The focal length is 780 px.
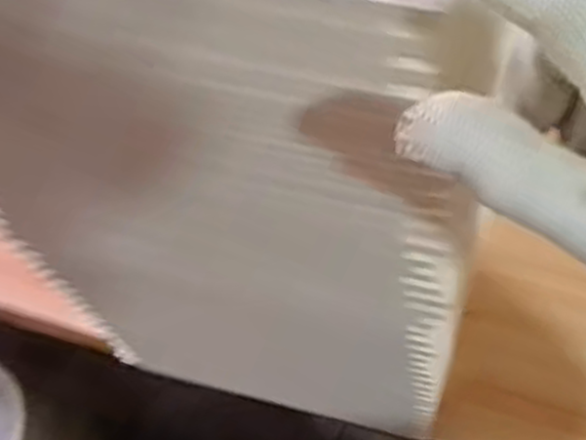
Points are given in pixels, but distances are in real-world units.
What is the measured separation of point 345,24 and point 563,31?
85 mm

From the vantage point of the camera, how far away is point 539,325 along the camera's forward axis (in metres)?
0.712

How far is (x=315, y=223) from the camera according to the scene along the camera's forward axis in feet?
2.139

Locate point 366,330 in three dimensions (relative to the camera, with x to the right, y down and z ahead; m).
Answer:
(0.065, 0.096, 0.677)

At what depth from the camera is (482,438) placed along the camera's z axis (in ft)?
2.087

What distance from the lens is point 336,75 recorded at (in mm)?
262

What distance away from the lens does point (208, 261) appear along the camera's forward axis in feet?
2.127

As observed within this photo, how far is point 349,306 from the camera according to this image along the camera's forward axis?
675 millimetres

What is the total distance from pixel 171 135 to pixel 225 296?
12.84 inches

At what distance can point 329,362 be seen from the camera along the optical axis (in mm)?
685

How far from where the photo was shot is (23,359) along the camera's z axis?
5.526ft

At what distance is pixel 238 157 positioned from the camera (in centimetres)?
34.5

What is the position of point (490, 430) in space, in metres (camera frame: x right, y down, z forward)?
(0.169, 0.180, 0.644)

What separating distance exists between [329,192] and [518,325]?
0.440 meters

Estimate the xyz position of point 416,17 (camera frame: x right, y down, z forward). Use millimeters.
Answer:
(36, -59, 227)

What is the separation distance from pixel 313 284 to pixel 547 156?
0.485m
